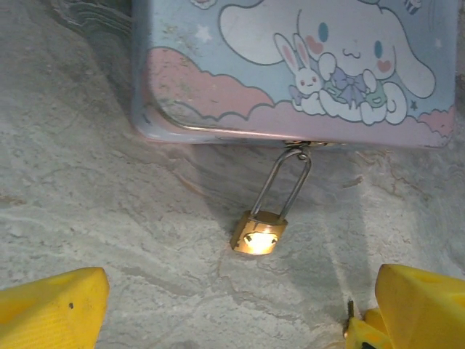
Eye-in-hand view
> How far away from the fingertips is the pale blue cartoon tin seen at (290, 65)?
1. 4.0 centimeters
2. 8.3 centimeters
2. 8.3 centimeters
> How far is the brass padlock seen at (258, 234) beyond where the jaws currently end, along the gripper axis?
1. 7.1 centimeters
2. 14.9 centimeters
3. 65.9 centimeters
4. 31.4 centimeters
1. 7.1 centimeters
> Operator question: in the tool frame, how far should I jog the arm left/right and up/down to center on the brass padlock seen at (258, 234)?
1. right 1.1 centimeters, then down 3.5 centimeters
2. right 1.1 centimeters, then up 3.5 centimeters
1. right 1.1 centimeters, then down 3.5 centimeters
